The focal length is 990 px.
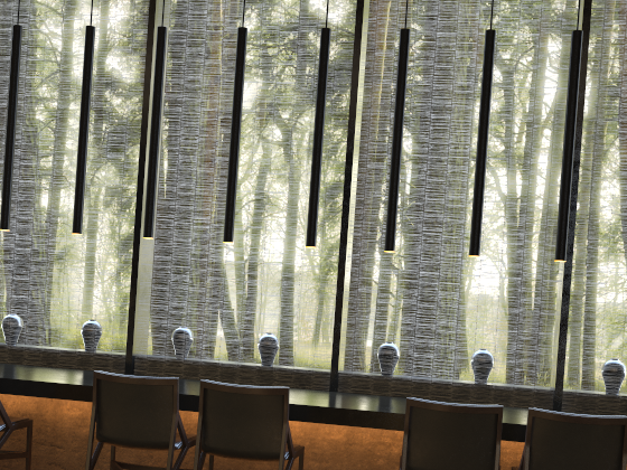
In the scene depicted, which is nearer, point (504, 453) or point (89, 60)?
point (504, 453)

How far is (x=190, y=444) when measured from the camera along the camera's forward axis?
5.22 m

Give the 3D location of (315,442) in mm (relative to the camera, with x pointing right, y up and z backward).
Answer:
(10, -1193, -5629)

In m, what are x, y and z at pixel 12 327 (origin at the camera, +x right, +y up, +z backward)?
(-2.27, -0.69, -7.33)

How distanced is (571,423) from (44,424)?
122 inches

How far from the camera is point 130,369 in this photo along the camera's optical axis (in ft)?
23.2

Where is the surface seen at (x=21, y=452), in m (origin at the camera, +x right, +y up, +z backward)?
(-1.67, -1.24, -5.49)

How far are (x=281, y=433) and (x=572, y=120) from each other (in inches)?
92.6

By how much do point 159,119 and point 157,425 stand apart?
6.30 ft

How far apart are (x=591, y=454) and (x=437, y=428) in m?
0.72

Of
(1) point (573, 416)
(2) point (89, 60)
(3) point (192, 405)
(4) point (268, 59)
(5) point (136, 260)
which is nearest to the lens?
(1) point (573, 416)

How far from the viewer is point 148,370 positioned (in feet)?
23.3

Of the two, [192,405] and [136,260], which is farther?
[136,260]

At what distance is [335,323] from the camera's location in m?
6.88

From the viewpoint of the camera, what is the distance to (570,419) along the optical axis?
15.2ft

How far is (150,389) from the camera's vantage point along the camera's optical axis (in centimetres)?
499

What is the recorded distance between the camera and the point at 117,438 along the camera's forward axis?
5.06 metres

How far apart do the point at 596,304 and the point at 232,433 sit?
15412mm

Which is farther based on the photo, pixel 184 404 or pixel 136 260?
pixel 136 260

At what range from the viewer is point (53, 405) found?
19.3 ft

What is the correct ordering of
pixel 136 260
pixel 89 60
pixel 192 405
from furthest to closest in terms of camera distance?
pixel 136 260
pixel 89 60
pixel 192 405

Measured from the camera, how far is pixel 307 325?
19994 mm

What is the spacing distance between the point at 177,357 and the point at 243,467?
62.5 inches
